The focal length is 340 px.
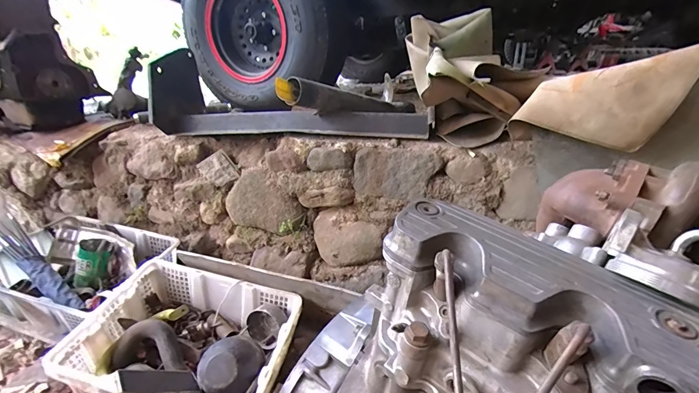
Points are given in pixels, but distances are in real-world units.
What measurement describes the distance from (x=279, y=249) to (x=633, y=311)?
966 millimetres

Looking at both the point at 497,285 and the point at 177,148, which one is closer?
the point at 497,285

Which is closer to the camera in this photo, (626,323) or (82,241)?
(626,323)

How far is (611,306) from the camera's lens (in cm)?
27.7

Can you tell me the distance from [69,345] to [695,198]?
44.53 inches

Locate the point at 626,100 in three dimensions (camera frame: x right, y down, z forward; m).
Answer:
(0.510, -0.176, 0.633)

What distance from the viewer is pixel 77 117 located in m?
1.503

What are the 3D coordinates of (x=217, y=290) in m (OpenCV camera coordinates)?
(-0.378, 0.270, 0.989)

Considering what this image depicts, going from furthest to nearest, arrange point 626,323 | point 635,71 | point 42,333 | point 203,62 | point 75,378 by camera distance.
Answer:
1. point 203,62
2. point 42,333
3. point 75,378
4. point 635,71
5. point 626,323

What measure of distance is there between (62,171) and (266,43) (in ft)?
3.130

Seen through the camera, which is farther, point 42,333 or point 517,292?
point 42,333

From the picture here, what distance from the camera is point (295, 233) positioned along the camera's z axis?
3.575ft

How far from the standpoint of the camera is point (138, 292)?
0.986 metres

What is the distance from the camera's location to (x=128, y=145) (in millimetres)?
1243

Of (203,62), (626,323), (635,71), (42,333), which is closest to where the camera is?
(626,323)

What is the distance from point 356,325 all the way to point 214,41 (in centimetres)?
149.2

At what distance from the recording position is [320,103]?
1.011 metres

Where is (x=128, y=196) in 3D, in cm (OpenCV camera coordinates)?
(-81.8, -0.1, 127.7)

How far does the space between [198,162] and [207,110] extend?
327 mm

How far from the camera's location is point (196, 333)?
3.106 ft

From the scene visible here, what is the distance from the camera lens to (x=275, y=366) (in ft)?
2.581

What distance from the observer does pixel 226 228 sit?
118.3cm

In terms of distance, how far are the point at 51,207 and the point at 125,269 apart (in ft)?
1.633
